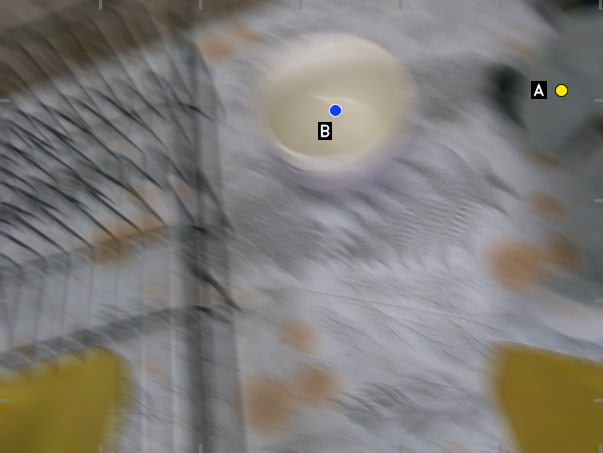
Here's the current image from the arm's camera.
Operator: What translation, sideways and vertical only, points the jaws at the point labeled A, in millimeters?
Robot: Right: 180 millimeters, then up: 50 millimeters.
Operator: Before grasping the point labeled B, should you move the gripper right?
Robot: Yes.
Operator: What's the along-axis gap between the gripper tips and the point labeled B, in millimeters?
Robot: 258 millimeters.
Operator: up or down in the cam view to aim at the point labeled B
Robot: Up.
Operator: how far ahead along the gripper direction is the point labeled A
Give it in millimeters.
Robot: 198 millimeters.
